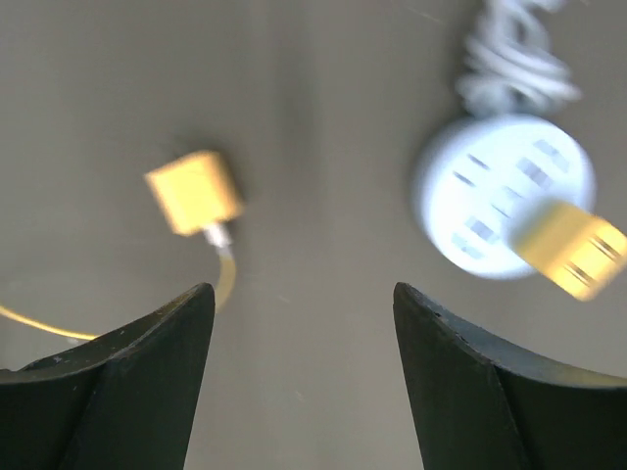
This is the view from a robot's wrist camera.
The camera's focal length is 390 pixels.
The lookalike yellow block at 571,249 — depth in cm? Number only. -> 20.5
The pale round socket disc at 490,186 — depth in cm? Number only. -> 23.1
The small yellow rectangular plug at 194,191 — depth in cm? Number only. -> 23.6
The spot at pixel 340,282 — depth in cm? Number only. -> 28.1
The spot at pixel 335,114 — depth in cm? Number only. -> 24.9
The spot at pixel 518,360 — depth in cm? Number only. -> 7.8
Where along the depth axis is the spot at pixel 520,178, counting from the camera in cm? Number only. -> 23.0
